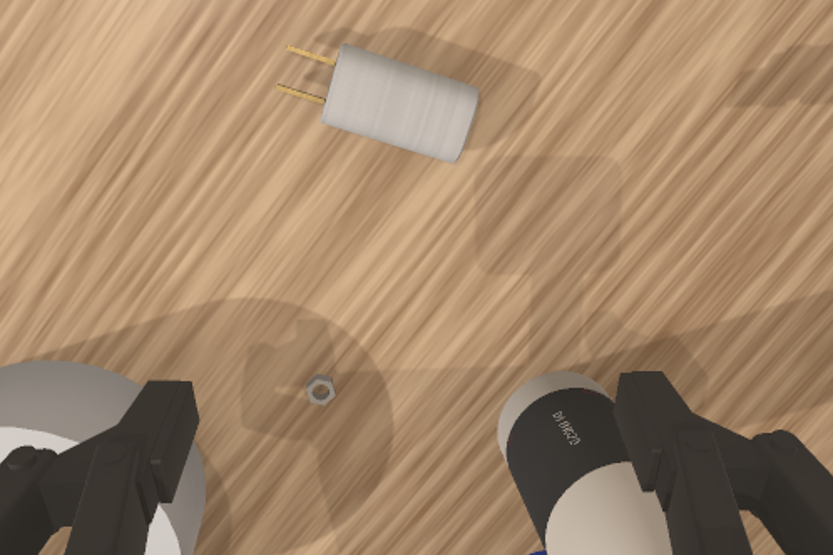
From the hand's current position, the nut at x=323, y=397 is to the left.
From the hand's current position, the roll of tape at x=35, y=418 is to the left.
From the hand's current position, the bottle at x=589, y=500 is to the right.
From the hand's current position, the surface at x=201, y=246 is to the left.
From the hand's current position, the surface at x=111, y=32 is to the left.
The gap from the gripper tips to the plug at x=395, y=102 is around 12 cm.
